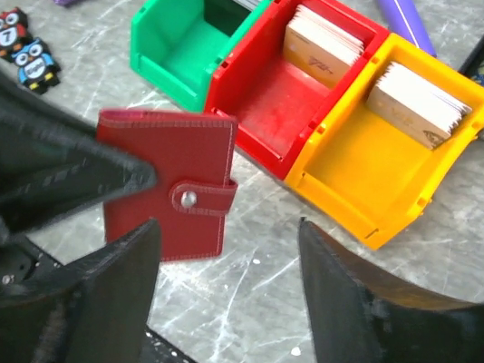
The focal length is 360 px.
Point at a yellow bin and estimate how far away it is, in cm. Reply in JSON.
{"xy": [358, 168], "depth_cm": 40.9}
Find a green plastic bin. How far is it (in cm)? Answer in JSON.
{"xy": [187, 27], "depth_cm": 46.7}
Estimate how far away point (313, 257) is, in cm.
12.3
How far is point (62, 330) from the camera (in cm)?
7.1
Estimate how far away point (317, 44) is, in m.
0.38
